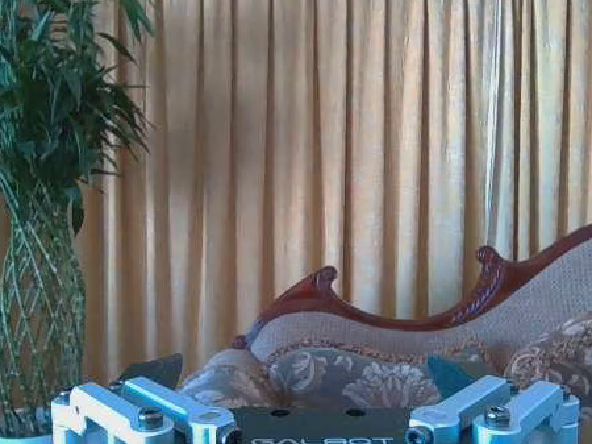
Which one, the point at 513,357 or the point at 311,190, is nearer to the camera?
the point at 513,357

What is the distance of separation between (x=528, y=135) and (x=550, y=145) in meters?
0.112

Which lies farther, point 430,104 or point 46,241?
point 430,104

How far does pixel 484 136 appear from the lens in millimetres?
2345

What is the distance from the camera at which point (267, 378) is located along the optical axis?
5.240 ft

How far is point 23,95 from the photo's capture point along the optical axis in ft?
5.411

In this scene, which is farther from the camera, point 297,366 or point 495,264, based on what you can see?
point 495,264

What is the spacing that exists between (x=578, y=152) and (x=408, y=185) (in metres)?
0.767

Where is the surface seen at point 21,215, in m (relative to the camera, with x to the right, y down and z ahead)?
(-0.942, -0.023, 1.748)

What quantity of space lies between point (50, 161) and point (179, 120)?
0.818 meters

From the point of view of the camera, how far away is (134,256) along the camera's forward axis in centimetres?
246.8

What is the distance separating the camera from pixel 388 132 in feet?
7.822

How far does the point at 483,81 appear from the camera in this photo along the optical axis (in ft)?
7.707

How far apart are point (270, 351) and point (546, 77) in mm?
1730

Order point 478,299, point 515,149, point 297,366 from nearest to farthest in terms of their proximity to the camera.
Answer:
point 297,366 → point 478,299 → point 515,149

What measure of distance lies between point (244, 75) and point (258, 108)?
0.167 m

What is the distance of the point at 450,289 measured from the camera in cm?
235.1

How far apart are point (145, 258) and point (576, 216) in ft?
6.546

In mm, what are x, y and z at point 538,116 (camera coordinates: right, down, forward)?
(1082, -468, 2360)

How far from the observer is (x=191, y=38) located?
244.9cm

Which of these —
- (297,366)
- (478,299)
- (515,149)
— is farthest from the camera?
(515,149)

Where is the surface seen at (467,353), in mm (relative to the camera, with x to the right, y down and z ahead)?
(539, 415, 1628)

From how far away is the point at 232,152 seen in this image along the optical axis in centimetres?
244.4
